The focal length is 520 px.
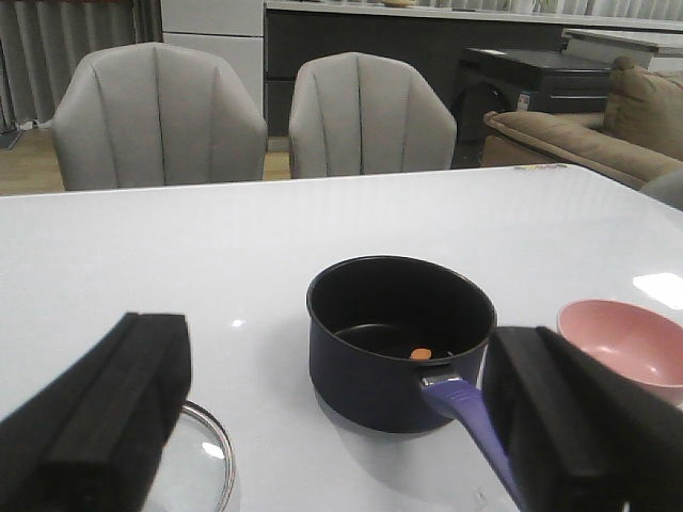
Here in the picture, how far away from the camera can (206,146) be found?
134.9 cm

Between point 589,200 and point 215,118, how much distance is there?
88.4 cm

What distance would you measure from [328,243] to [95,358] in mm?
669

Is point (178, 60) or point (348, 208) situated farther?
point (178, 60)

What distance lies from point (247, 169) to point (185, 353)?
1260 millimetres

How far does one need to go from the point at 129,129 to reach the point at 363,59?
2.124 feet

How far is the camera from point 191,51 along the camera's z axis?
52.77 inches

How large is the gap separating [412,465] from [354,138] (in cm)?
114.4

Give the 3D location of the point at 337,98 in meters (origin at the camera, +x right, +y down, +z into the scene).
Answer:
(-0.013, -0.363, 1.423)

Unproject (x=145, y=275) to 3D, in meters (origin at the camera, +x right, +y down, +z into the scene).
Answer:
(-0.243, 0.054, 0.649)

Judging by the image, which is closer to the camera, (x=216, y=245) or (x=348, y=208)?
(x=216, y=245)

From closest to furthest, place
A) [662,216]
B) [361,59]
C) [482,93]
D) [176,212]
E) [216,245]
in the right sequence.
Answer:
[216,245]
[176,212]
[662,216]
[361,59]
[482,93]

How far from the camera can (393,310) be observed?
56.8cm

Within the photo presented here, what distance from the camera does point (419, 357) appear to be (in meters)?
0.523

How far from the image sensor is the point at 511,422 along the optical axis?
9.2 cm

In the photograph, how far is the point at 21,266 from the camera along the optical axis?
64.8cm

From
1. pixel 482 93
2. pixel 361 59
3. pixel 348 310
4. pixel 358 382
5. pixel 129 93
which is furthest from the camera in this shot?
pixel 482 93

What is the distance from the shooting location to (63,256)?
2.217 feet

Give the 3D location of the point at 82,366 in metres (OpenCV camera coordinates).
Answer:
(-0.043, 0.022, 0.087)

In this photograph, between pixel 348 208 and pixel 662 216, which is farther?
pixel 662 216

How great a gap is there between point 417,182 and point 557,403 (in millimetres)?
938

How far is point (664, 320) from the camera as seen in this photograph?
1.746 feet

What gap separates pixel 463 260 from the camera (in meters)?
0.740
